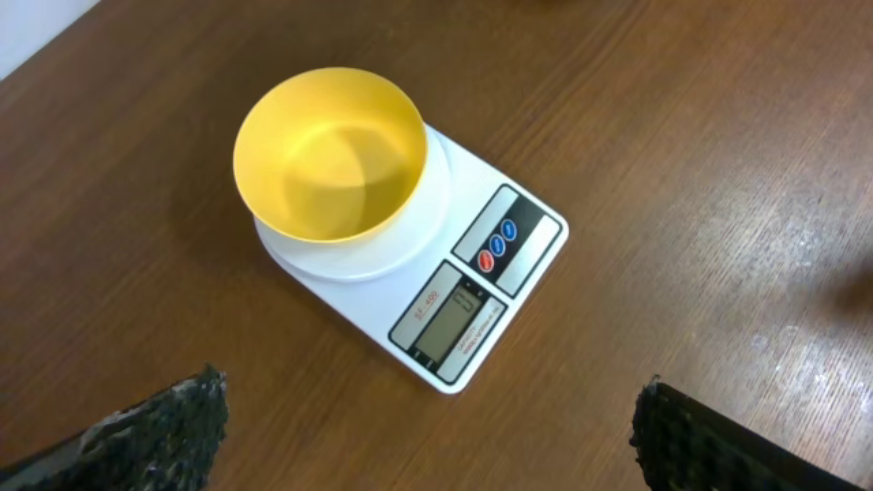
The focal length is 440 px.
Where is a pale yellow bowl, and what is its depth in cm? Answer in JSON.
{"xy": [332, 138], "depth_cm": 32.0}
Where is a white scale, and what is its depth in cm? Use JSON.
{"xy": [428, 284], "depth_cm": 31.0}
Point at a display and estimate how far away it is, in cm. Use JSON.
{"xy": [453, 318], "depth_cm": 30.7}
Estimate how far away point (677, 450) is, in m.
0.084
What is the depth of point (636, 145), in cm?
36.4
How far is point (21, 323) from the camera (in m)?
0.329
